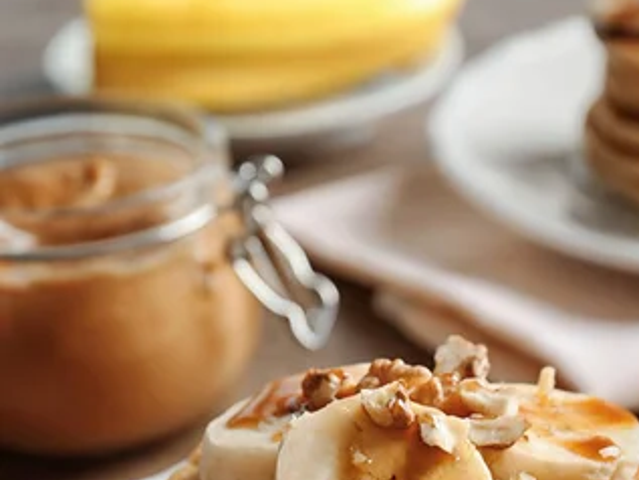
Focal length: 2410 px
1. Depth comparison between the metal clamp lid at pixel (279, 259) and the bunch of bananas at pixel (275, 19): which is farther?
That's the bunch of bananas.
